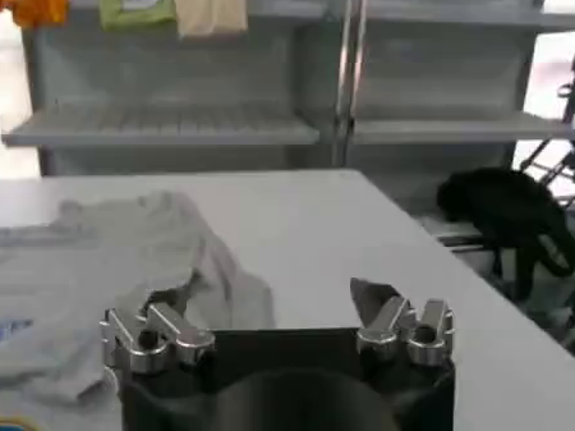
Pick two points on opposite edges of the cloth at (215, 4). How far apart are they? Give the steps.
True size ≈ 18.6 cm
Edges: (175, 4), (245, 4)
Size in pixels = 245 - 175 = 70 px
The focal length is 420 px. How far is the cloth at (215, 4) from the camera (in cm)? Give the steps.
Depth = focal length * true size / size in pixels = 420 * 18.6 / 70 = 111.6 cm
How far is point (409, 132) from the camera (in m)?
1.36
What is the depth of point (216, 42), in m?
1.51
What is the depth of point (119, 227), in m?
0.54
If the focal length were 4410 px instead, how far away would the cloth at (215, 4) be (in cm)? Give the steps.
Depth = focal length * true size / size in pixels = 4410 * 18.6 / 70 = 1171.8 cm
